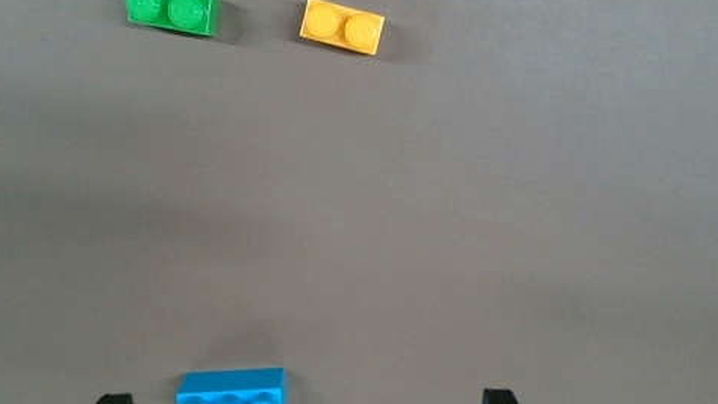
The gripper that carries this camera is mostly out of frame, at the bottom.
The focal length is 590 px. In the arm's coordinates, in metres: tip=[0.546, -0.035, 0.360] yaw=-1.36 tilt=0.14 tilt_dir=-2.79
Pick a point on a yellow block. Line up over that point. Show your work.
Yellow block: at (332, 23)
Going straight down, the gripper lands at: (328, 159)
Gap right in the picture ≈ 0.007 m
Gap up in the picture ≈ 0.115 m
Picture right, in the arm's axes = (cos(yaw), sin(yaw)) = (cos(-1.36), sin(-1.36)) = (0.209, -0.978)
Picture up, in the arm's axes = (-sin(yaw), cos(yaw)) = (0.978, 0.209)
Move = gap right × picture right + gap up × picture up = 0.007 × (0.209, -0.978) + 0.115 × (0.978, 0.209) = (0.114, 0.017) m
Target = tip + move = (0.546, -0.035) + (0.114, 0.017) = (0.660, -0.018) m
Length of the move = √(0.114² + 0.017²) = 0.115 m
Lined up to begin with (within 0.02 m)? 0.115 ≥ 0.02, so no
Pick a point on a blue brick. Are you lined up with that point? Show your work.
Blue brick: at (227, 400)
Going straight down, the gripper lands at: (328, 159)
Gap right in the picture ≈ -0.095 m
Gap up in the picture ≈ -0.208 m
Picture right, in the arm's axes = (cos(yaw), sin(yaw)) = (cos(-1.36), sin(-1.36)) = (0.209, -0.978)
Picture up, in the arm's axes = (-sin(yaw), cos(yaw)) = (0.978, 0.209)
Move = gap right × picture right + gap up × picture up = -0.095 × (0.209, -0.978) + (-0.208) × (0.978, 0.209) = (-0.223, 0.049) m
Target = tip + move = (0.546, -0.035) + (-0.223, 0.049) = (0.323, 0.014) m
Length of the move = √((-0.223)² + 0.049²) = 0.228 m
Lined up (within 0.02 m)? 0.228 ≥ 0.02, so no
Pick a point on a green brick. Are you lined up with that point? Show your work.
Green brick: at (173, 8)
Going straight down, the gripper lands at: (328, 159)
Gap right in the picture ≈ -0.112 m
Gap up in the picture ≈ 0.128 m
Picture right, in the arm's axes = (cos(yaw), sin(yaw)) = (cos(-1.36), sin(-1.36)) = (0.209, -0.978)
Picture up, in the arm's axes = (-sin(yaw), cos(yaw)) = (0.978, 0.209)
Move = gap right × picture right + gap up × picture up = -0.112 × (0.209, -0.978) + 0.128 × (0.978, 0.209) = (0.102, 0.136) m
Target = tip + move = (0.546, -0.035) + (0.102, 0.136) = (0.648, 0.101) m
Length of the move = √(0.102² + 0.136²) = 0.170 m
Lined up (within 0.02 m)? 0.170 ≥ 0.02, so no
